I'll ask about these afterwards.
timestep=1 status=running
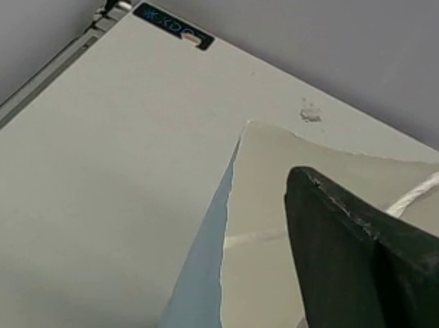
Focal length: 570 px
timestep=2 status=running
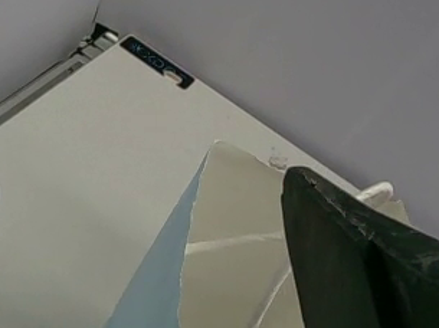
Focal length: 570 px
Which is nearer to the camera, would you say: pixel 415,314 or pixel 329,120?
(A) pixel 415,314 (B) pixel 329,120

A

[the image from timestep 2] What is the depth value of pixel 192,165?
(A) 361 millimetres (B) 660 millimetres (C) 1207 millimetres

B

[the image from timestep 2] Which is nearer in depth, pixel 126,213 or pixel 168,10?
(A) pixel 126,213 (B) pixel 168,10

A

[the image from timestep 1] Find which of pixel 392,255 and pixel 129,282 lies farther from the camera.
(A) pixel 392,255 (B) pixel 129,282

B

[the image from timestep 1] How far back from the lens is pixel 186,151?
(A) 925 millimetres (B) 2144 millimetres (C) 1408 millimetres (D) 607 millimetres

D

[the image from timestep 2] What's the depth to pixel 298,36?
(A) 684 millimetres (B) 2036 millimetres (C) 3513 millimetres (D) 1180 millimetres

A

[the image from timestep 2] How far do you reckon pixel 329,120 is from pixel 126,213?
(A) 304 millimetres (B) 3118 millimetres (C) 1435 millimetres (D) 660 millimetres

A

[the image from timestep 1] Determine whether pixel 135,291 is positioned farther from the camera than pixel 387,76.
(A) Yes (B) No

B

